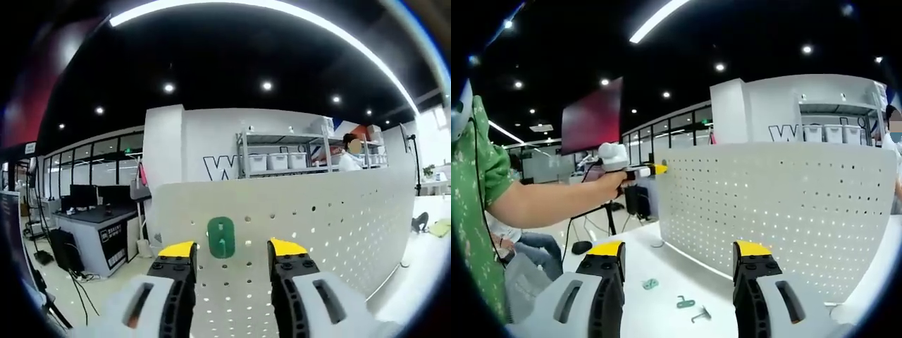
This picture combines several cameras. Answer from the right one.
distance from camera to the dark red screen at pixel x=592, y=116: 67 cm
closest to lens, the white table at pixel x=662, y=268 or the surface at x=773, y=102: the white table at pixel x=662, y=268
the surface at x=714, y=181 distance from lens: 36 cm
sensor-to-surface at x=770, y=106 distance: 211 cm
depth reading for the surface at x=772, y=91: 200 cm
